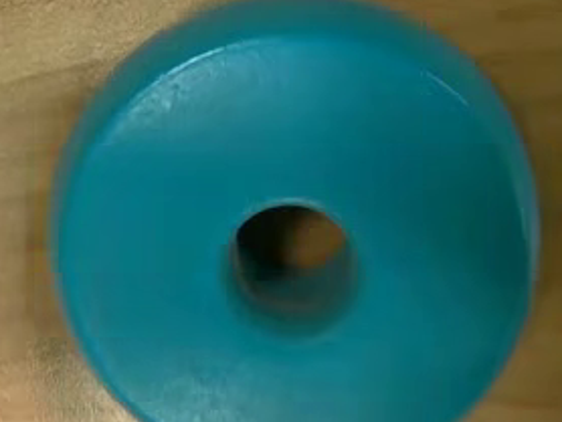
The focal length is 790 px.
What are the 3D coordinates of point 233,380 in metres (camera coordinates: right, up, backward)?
(-0.006, -0.020, -0.099)

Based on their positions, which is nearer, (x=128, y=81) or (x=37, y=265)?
(x=128, y=81)

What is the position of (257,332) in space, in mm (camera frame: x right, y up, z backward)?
(-3, -14, -98)

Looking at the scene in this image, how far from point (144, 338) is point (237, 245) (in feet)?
0.052

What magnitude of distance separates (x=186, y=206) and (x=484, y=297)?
36 millimetres

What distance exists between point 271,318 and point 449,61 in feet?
0.126

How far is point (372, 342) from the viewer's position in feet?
0.318

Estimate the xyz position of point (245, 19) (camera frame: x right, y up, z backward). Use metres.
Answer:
(-0.004, 0.023, -0.093)

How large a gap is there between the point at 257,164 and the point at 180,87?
12mm

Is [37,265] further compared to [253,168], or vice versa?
[37,265]

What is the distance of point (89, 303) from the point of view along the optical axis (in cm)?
9.7

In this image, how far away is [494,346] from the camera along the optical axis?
0.317 feet

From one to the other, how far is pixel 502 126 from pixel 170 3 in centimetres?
4.6

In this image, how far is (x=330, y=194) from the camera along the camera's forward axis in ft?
0.298

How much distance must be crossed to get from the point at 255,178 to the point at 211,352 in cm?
2.3

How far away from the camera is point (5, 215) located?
0.374 ft

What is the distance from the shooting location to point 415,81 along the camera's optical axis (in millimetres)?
87

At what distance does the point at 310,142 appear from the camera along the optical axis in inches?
3.49

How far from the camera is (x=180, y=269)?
0.095 meters

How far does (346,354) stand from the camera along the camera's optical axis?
0.098 metres

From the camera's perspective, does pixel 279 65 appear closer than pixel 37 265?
Yes
